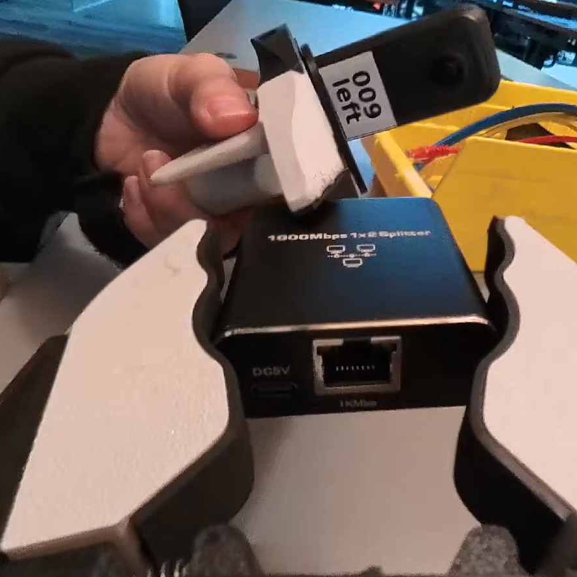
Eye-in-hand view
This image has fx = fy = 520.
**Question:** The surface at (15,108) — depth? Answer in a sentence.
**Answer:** It's 274 mm away.

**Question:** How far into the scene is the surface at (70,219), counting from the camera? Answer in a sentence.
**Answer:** The depth is 369 mm.

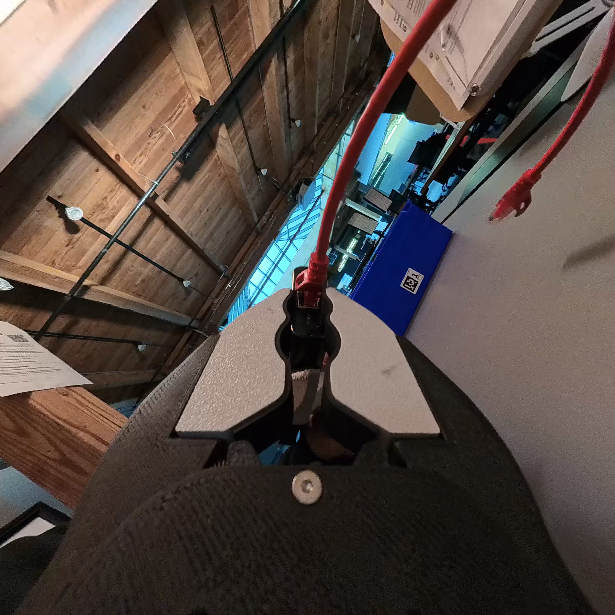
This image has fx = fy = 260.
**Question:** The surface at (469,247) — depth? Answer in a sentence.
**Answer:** It's 363 mm away.

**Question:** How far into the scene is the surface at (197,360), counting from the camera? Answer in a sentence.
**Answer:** The depth is 83 mm.

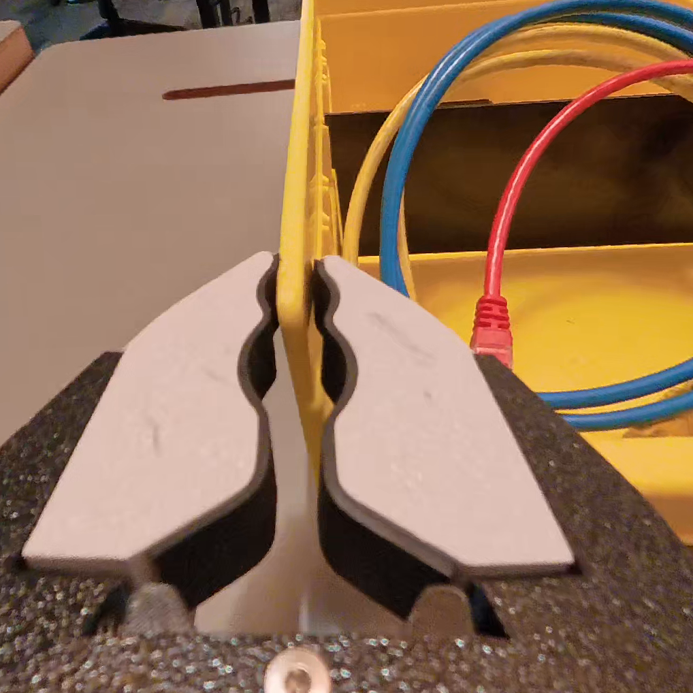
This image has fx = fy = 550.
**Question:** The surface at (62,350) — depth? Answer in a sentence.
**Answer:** It's 243 mm away.

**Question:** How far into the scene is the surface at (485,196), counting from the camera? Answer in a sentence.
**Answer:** The depth is 248 mm.

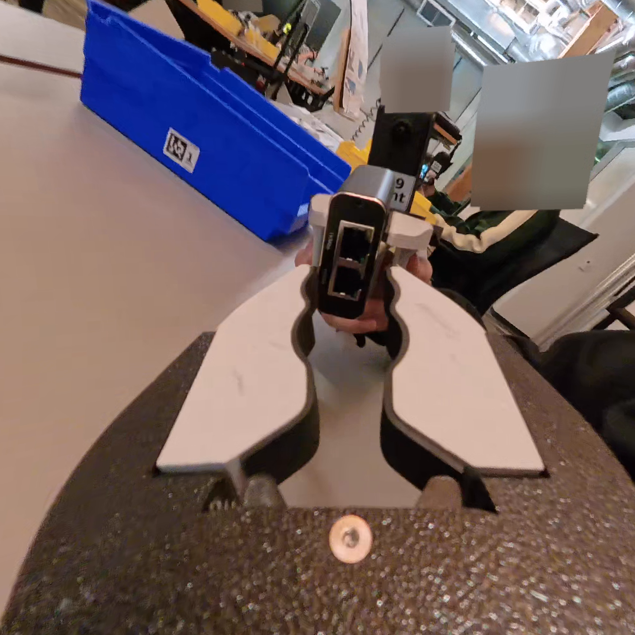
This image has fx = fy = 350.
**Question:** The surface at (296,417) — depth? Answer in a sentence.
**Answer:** It's 72 mm away.

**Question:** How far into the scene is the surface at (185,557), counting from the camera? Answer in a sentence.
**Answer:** The depth is 51 mm.

